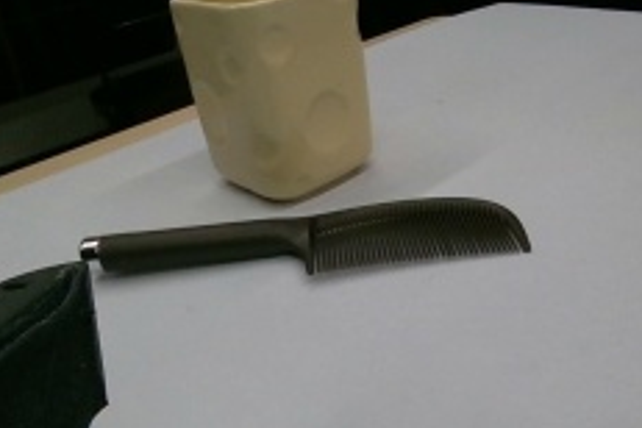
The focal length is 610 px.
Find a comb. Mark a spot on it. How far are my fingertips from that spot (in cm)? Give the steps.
Where the fingertips would meet: at (407, 294), depth: about 11.2 cm
Comb: at (432, 229), depth: about 29.8 cm
Forward = object depth - fingertip depth = 29.8 - 11.2 = 18.6 cm
Right of the fingertips: about 2.9 cm
Down from the fingertips: about -2.9 cm
Total distance = sqrt(forward^2 + right^2 + down^2) = sqrt(18.6^2 + 2.9^2 + (-2.9)^2) = 19.0 cm
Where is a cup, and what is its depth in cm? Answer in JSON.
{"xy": [268, 37], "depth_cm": 29.2}
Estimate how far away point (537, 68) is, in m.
0.49
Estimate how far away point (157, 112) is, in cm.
121.7
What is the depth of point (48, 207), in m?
0.38
